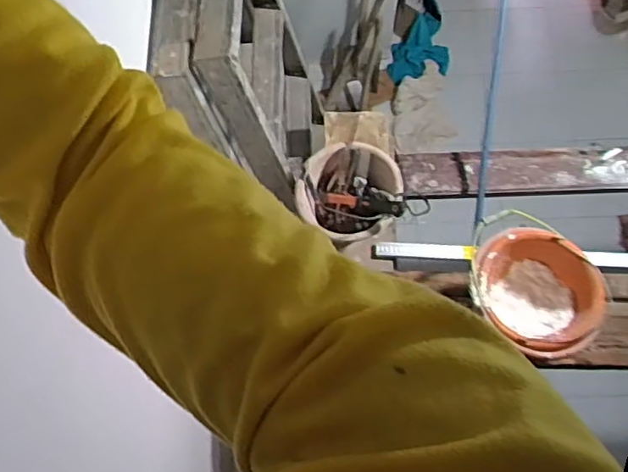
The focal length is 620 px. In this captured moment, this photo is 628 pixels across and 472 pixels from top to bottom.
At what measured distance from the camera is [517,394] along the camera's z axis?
222 millimetres

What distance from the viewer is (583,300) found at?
1.45m

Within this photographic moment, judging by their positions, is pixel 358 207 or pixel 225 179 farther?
pixel 358 207

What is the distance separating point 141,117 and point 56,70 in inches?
1.62

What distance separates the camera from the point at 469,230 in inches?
65.51

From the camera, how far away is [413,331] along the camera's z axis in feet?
0.77

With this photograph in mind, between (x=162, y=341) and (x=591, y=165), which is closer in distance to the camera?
(x=162, y=341)

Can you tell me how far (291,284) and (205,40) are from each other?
40.06 inches

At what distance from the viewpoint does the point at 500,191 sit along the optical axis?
5.661 feet

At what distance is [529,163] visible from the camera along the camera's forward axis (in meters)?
1.70

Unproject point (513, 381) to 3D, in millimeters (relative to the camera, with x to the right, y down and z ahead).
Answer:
(73, 53, 228)

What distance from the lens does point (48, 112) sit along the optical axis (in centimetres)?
26.0

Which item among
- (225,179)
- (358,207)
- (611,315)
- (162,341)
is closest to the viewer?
(162,341)

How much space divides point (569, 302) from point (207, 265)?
137.6 cm

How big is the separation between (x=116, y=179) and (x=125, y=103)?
40 millimetres

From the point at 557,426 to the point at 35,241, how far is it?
23.1 centimetres

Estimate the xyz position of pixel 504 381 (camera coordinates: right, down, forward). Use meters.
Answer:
(0.069, 0.053, 0.226)

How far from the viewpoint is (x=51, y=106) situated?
26.0 centimetres

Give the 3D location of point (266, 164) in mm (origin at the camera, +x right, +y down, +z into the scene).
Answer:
(-110, -165, 1448)

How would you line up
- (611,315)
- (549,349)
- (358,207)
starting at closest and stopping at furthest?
(549,349), (611,315), (358,207)

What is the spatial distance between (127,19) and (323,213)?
67.1 cm

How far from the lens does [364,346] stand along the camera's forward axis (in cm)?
22.1

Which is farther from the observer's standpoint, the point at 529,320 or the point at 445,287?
the point at 445,287
